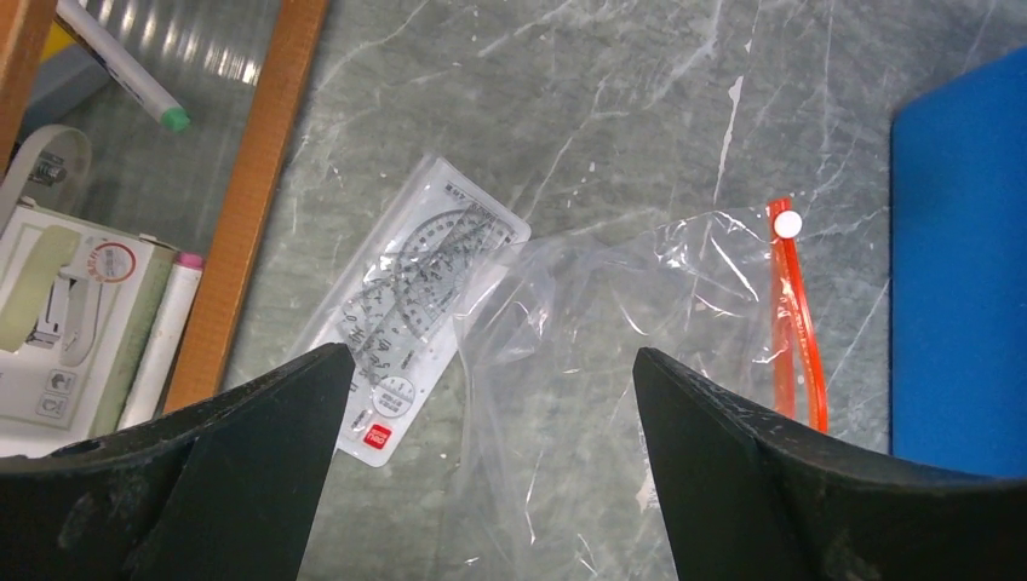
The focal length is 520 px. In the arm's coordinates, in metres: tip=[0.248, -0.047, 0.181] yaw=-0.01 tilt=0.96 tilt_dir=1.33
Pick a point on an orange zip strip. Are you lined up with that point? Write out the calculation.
Orange zip strip: at (790, 291)
Going straight down, the gripper lands at: (411, 331)
Gap right in the picture ≈ 0.210 m
Gap up in the picture ≈ 0.027 m
Picture right, in the arm's axes = (cos(yaw), sin(yaw)) = (cos(-0.01), sin(-0.01)) = (1.000, -0.010)
Picture up, in the arm's axes = (-sin(yaw), cos(yaw)) = (0.010, 1.000)
Move = gap right × picture right + gap up × picture up = 0.210 × (1.000, -0.010) + 0.027 × (0.010, 1.000) = (0.210, 0.025) m
Target = tip + move = (0.248, -0.047) + (0.210, 0.025) = (0.458, -0.022) m
Length of the move = √(0.210² + 0.025²) = 0.211 m
Lined up (within 0.02 m)? 0.211 ≥ 0.02, so no
